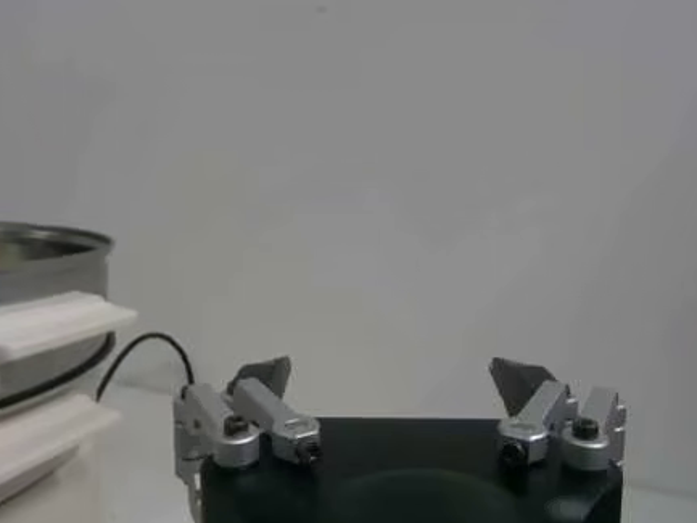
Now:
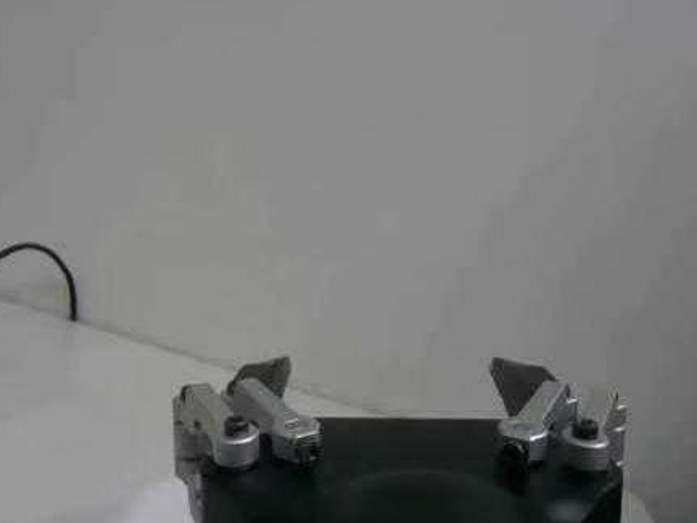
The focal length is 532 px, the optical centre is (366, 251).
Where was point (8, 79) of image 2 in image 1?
[111, 182]
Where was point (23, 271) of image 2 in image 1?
[145, 357]
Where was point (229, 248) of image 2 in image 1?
[333, 313]
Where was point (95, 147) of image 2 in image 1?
[195, 233]
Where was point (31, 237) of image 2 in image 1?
[153, 328]
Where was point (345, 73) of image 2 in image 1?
[423, 129]
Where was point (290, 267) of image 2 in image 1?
[395, 325]
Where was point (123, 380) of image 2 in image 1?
hidden
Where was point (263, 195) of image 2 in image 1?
[359, 258]
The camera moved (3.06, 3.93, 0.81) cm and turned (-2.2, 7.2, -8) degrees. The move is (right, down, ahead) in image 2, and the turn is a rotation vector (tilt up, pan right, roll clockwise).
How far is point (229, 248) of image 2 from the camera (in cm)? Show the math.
In image 1: (333, 313)
Lens distortion: small
With the camera's turn undone = (333, 313) rotated by (2.2, -7.2, 8) degrees = (258, 283)
Parallax in y = 283 - 248 = 35 px
Pixels from centre = 283 - 251 = 32 px
Depth = (focal length × move down - pixels from centre × move ahead) / parallax = (532 × 3.93 - 32 × 0.81) / 35 = (2090.76 - 25.92) / 35 = 2064.84 / 35 = 59.0 cm
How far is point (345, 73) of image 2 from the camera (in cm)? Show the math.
In image 1: (423, 129)
Lens distortion: small
With the camera's turn undone = (423, 129) rotated by (2.2, -7.2, 8) degrees = (374, 113)
Parallax in y = 113 - 73 = 40 px
Pixels from centre = 113 - 251 = -138 px
Depth = (focal length × move down - pixels from centre × move ahead) / parallax = (532 × 3.93 - (-138) × 0.81) / 40 = (2090.76 - (-111.78)) / 40 = 2202.54 / 40 = 55.1 cm
